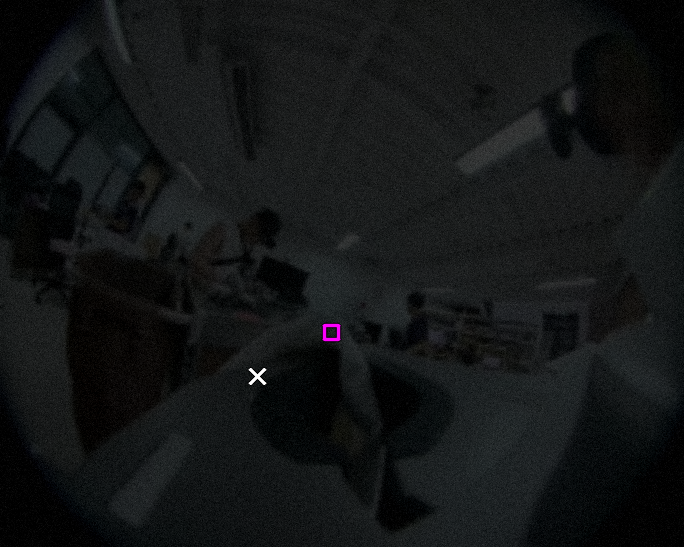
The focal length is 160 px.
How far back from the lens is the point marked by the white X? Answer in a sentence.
From where the picture was taken, the point marked by the white X is about 2.0 in away.

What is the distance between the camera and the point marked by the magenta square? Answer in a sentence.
The camera sees the point marked by the magenta square at a depth of 2.9 in.

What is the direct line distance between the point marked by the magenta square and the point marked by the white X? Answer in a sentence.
Going straight from the point marked by the magenta square to the point marked by the white X covers 1.5 in.

